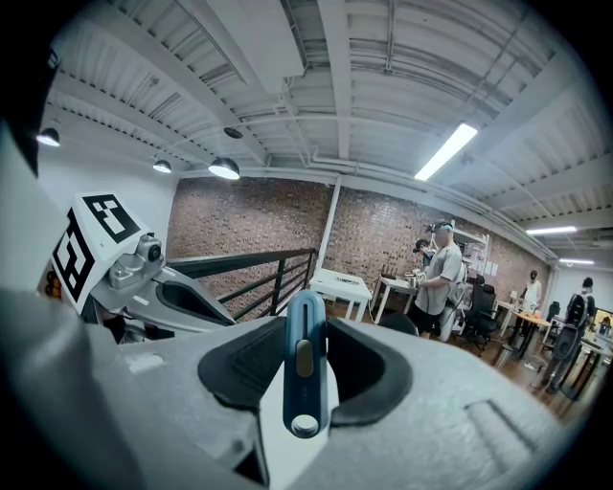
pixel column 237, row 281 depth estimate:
3.21m
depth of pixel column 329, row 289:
1.28m
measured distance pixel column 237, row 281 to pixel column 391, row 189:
3.94m
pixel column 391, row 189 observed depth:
2.55m
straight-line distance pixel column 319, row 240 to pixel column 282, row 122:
2.20m
